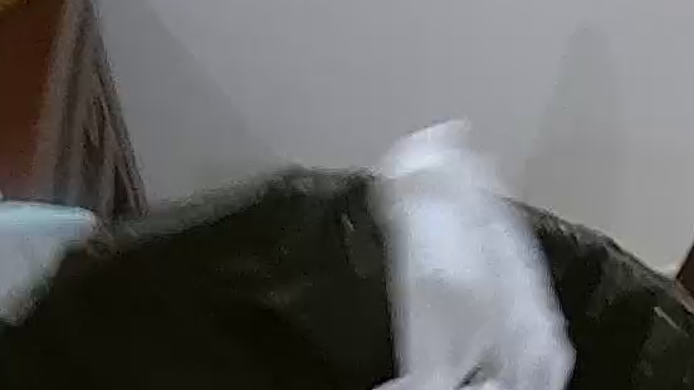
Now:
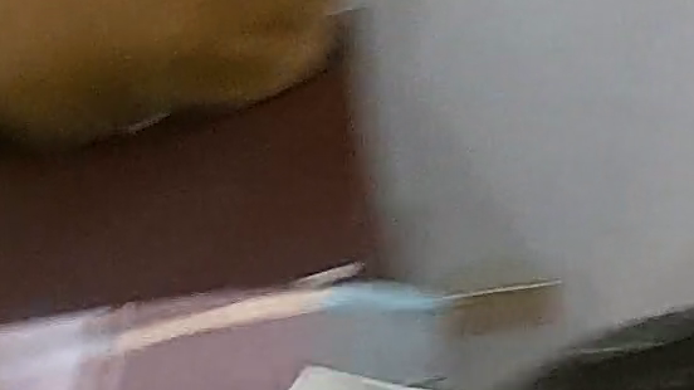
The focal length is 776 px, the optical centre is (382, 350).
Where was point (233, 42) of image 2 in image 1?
out of view
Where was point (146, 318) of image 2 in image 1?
out of view
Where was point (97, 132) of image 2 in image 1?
out of view
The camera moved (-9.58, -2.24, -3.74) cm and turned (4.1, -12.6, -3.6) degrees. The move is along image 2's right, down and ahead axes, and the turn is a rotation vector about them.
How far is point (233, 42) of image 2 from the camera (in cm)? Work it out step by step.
In image 1: out of view, so can't triangulate
Depth by eye: about 61.7 cm
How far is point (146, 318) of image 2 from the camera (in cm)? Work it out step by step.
In image 1: out of view, so can't triangulate
Depth by eye: about 47.2 cm
